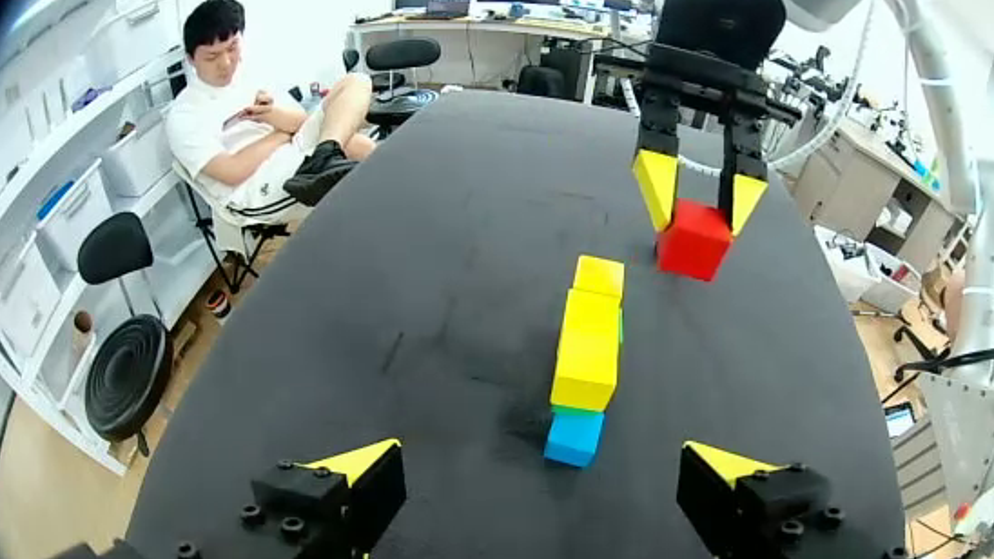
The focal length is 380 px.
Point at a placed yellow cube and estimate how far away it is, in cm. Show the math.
Pixel: (597, 273)
Edge pixels: (575, 270), (623, 282)
Span in pixels = √((623 − 575)² + (282 − 270)²) = 49 px
Real span ≈ 3.1 cm
Distance = focal length × real span / span in pixels = 380 × 3.1 / 49 = 24.0 cm
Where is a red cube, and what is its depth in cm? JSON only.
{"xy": [693, 244], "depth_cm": 18.1}
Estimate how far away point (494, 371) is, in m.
0.287
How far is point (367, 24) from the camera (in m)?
1.913
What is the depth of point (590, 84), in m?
2.128
